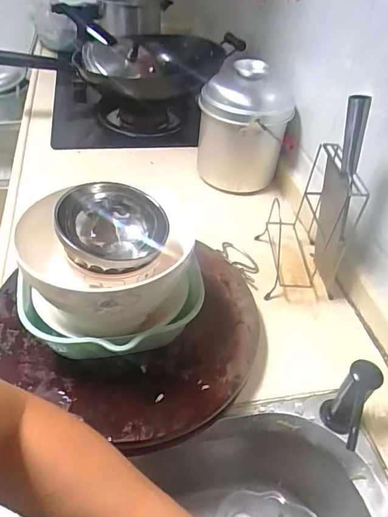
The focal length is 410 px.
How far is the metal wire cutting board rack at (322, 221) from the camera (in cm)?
69.8
